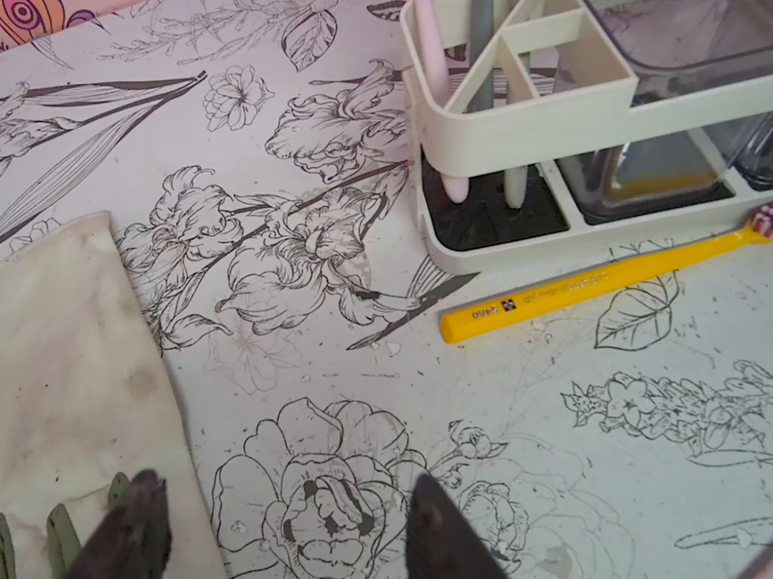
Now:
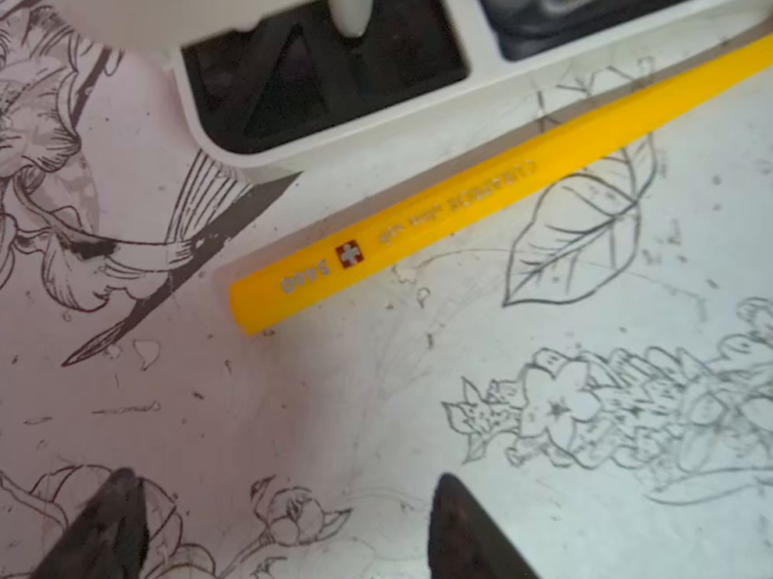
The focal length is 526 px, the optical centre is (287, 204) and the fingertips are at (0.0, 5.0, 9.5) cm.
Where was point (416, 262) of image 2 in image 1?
[544, 320]
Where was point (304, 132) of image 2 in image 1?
[486, 245]
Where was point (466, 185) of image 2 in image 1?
[571, 281]
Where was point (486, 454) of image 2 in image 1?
[587, 423]
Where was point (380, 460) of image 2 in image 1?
[524, 418]
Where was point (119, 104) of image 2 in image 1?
[385, 232]
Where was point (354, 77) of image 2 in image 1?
[512, 228]
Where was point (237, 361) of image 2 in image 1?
[443, 358]
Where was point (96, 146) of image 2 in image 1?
[372, 249]
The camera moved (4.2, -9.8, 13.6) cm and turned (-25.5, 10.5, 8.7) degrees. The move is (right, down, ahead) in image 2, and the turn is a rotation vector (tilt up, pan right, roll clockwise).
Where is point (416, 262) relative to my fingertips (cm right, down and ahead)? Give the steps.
In image 1: (544, 320)
Lens distortion: small
With the camera's turn undone = (544, 320) rotated by (25.5, -10.5, -8.7) degrees = (432, 51)
Parallax in y = 51 - 262 = -211 px
Pixels from centre = 51 - 204 = -153 px
Depth = (focal length * move down - pixels from centre * move ahead) / parallax = (526 * (-9.8) - (-153) * 13.6) / (-211) = (-5154.8 - (-2080.8)) / (-211) = -3074 / (-211) = 14.6 cm
Right of the camera = (x - centre x) * depth / focal length = (416 - 287) * 14.6 / 526 = 3.6 cm
Down from the camera = (y - centre y) * depth / focal length = (262 - 204) * 14.6 / 526 = 1.6 cm
From the fingertips = (right, down, depth) - fingertips = (3.6, 1.6, 14.6) - (0.0, 5.0, 9.5) = (3.6, -3.4, 5.1) cm
Between the fingers? no
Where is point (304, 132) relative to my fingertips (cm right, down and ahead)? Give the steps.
In image 1: (486, 245)
Lens distortion: small, but non-square pixels can throw off triangulation
Depth ≈ 13.1 cm
Right of the camera = (x - centre x) * depth / focal length = (304 - 287) * 13.1 / 526 = 0.4 cm
Down from the camera = (y - centre y) * depth / focal length = (132 - 204) * 13.1 / 526 = -1.8 cm
From the fingertips = (right, down, depth) - fingertips = (0.4, -1.8, 13.1) - (0.0, 5.0, 9.5) = (0.4, -6.8, 3.6) cm
Between the fingers? no
